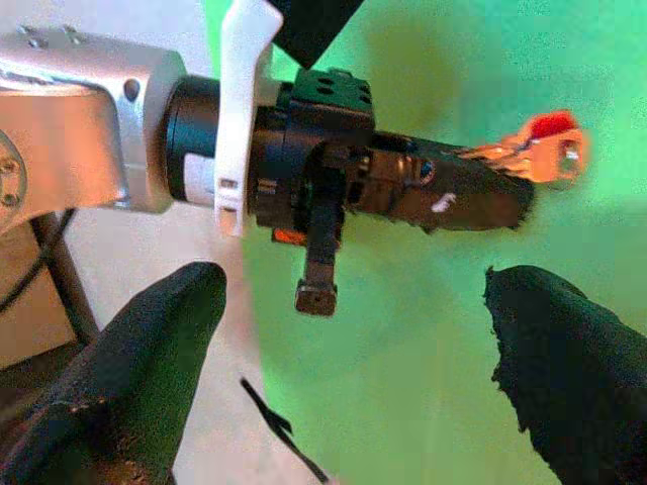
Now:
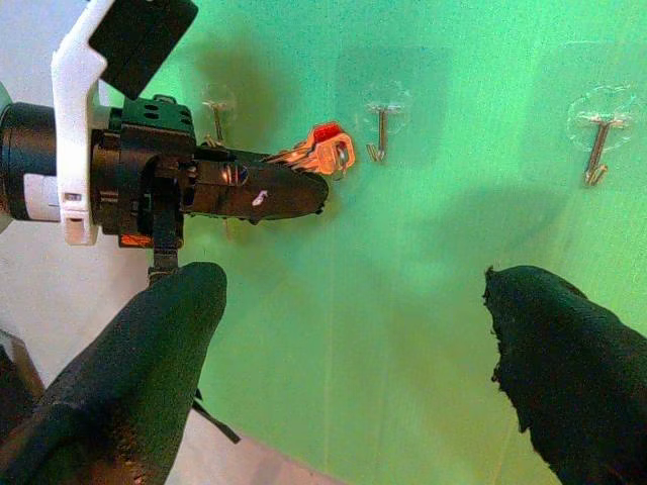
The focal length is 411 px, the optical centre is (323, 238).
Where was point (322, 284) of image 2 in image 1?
[443, 334]
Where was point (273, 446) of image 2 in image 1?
out of view
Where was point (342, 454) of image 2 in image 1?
out of view
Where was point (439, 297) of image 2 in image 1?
hidden
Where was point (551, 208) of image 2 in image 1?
out of view
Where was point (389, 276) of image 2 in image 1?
hidden
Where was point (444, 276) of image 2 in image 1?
hidden
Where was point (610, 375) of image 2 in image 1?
on the gripper
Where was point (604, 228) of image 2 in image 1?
out of view
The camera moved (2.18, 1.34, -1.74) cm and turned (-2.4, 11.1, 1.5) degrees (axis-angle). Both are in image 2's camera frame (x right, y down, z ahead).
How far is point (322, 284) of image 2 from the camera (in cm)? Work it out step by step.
In image 1: (443, 334)
Lens distortion: small
With the camera's turn undone = (443, 334) rotated by (2.4, -11.1, -1.5) degrees = (362, 311)
Disparity in x = 362 − 322 = 40 px
Pixels from centre = 362 − 323 = 39 px
Depth = (focal length × move right − pixels from centre × move ahead) / disparity = (411 × 2.18 − 39 × (-1.74)) / 40 = (895.98 − (-67.86)) / 40 = 963.84 / 40 = 24.1 cm
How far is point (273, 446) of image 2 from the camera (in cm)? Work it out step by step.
In image 1: out of view, so can't triangulate
Depth ≈ 34.4 cm
